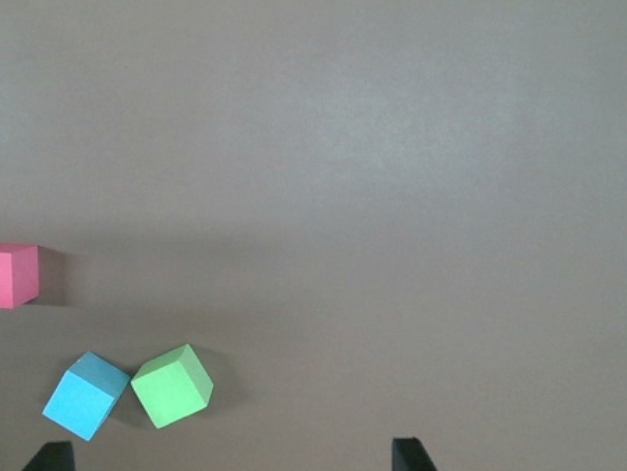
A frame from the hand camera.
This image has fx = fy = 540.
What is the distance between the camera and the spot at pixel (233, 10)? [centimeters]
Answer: about 56.7 centimeters
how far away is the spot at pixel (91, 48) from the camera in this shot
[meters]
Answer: about 0.564 meters
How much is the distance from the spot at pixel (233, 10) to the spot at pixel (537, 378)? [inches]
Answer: about 20.7 inches
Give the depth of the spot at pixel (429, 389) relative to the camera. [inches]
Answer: about 24.6 inches
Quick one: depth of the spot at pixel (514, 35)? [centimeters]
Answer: about 58.4 centimeters
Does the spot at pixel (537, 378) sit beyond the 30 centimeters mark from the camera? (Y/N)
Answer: Y
